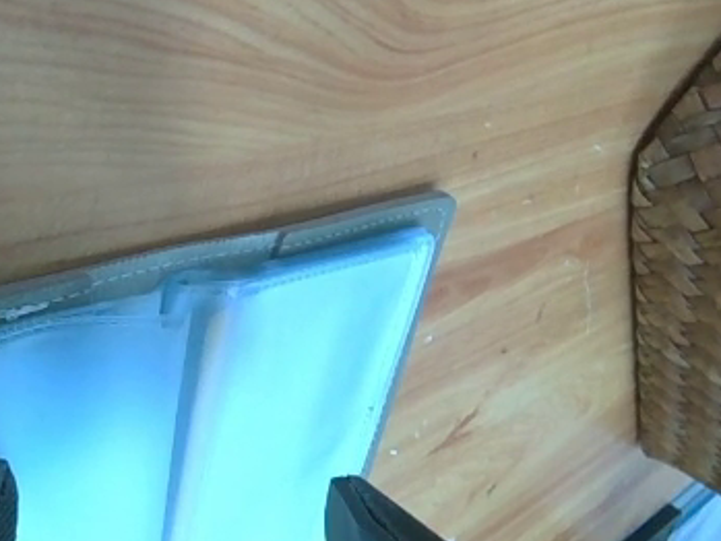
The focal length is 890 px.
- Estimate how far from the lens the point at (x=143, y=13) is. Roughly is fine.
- Looks like 13 cm.
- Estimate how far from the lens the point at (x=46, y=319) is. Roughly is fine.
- Looks like 14 cm.
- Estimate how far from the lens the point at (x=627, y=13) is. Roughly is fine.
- Looks like 25 cm.
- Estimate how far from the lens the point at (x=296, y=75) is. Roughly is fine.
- Looks like 16 cm.
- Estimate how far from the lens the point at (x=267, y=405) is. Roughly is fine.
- Looks like 20 cm.
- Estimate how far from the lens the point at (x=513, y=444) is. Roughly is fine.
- Looks like 35 cm.
